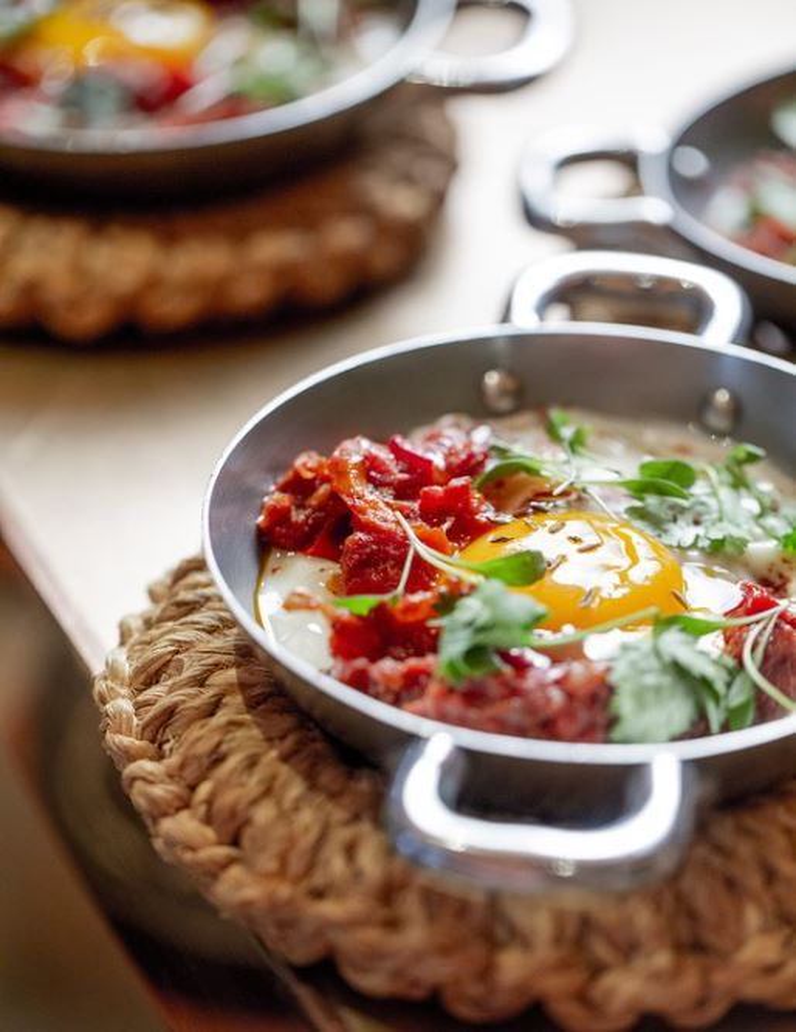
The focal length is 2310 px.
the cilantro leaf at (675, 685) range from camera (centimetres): 44.5
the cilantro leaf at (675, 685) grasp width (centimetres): 2.6
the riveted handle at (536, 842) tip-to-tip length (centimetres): 5.1
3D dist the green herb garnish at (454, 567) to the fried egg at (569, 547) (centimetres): 2.9
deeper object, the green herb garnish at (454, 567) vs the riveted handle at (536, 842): green herb garnish
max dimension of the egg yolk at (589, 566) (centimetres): 4.5
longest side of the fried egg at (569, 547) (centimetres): 11.5
